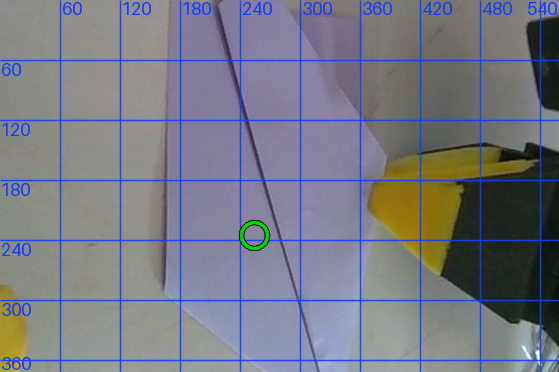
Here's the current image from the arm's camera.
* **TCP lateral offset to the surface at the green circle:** 1.3 cm to the left.
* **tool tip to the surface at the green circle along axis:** 10.3 cm.
